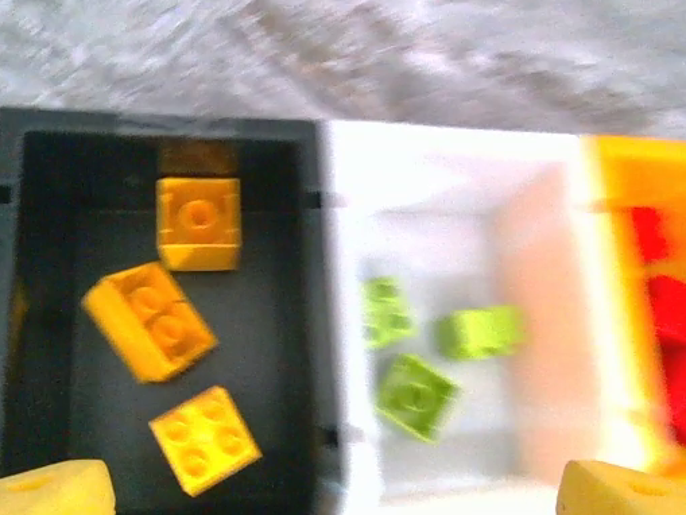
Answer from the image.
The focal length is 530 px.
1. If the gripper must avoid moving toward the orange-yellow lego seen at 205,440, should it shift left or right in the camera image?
Right
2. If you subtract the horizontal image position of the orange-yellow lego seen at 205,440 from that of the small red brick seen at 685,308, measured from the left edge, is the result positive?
Yes
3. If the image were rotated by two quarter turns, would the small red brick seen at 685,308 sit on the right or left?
Left
